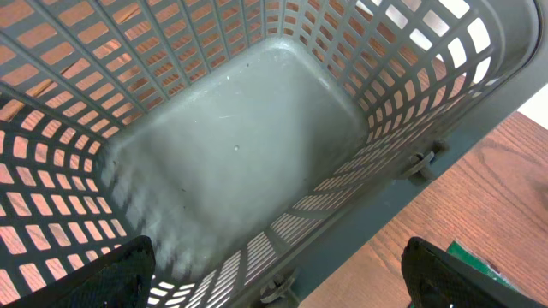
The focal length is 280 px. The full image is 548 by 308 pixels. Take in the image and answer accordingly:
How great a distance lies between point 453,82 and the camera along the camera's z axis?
25.9cm

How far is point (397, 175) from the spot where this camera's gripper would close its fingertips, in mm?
89

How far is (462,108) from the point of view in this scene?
0.168m

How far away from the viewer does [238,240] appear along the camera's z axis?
0.370 meters

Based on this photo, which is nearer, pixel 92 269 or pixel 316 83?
pixel 92 269

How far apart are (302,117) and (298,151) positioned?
5.2 centimetres

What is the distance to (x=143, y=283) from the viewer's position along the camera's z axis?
9.3 centimetres

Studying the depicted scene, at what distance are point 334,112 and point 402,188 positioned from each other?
28.8 cm

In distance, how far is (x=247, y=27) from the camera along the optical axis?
38.6 cm

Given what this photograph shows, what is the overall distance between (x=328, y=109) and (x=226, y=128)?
6.13 inches

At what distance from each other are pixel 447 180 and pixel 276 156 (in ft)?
0.891

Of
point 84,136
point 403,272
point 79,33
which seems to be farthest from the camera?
point 84,136

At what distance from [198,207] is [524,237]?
48.8cm

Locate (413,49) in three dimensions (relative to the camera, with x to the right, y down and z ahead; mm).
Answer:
(143, -109, 285)

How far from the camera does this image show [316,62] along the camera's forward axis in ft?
1.400

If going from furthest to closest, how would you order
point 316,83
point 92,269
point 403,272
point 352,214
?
point 316,83, point 352,214, point 403,272, point 92,269

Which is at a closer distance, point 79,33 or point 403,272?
point 403,272

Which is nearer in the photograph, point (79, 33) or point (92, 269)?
point (92, 269)

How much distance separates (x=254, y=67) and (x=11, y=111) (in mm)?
292

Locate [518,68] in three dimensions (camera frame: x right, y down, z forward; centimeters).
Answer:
(15.0, -5.4, 16.9)

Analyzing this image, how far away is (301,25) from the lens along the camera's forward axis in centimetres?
39.5

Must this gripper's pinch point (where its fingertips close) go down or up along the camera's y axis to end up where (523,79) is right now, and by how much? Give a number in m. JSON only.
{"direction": "up", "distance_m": 0.079}

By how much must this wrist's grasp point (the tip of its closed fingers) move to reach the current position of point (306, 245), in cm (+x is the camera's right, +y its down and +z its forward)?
(1.7, 1.4, 4.9)

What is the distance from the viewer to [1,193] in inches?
9.20

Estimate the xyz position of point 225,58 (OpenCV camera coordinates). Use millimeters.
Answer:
(-74, -143, 411)

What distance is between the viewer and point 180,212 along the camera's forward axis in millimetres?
376

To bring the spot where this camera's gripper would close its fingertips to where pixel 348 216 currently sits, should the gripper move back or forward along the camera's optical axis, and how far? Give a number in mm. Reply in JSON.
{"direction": "forward", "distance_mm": 49}
